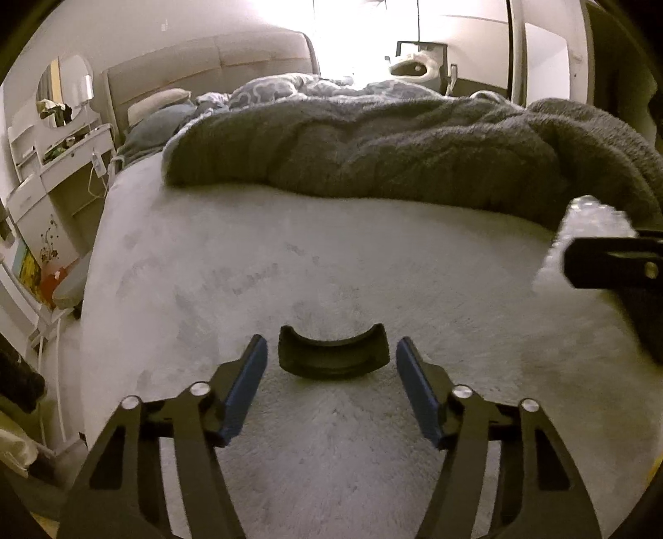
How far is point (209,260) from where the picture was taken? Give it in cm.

19.4 cm

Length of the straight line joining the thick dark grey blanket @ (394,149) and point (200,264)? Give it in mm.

205 mm

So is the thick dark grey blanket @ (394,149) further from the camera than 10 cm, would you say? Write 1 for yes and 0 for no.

1

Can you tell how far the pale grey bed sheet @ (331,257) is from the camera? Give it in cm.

18.3 cm

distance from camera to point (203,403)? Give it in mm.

66 mm

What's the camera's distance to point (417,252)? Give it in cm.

18.0 cm

